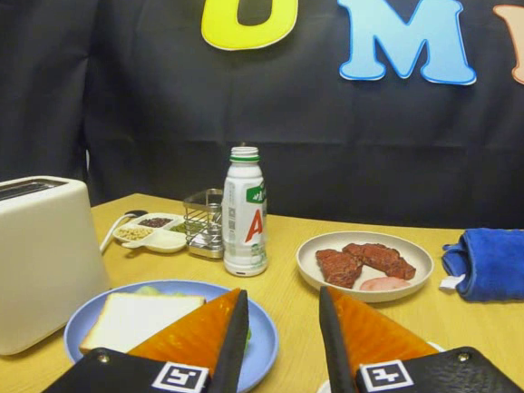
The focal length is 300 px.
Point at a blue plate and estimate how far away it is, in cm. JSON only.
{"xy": [261, 351], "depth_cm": 22.8}
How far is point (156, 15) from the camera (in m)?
0.739
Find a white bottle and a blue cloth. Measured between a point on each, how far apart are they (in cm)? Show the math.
White bottle: pixel (245, 192), depth ≈ 37.8 cm
Blue cloth: pixel (510, 263), depth ≈ 30.2 cm
Gap across the image ≈ 37.6 cm
Depth gap = 37.8 - 30.2 = 7.6 cm
Straight-line distance = √(gap across the image² + depth gap²) = √(37.6² + 7.6²) = 38.4 cm
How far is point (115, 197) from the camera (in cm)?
87.1
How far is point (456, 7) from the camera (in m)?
0.560
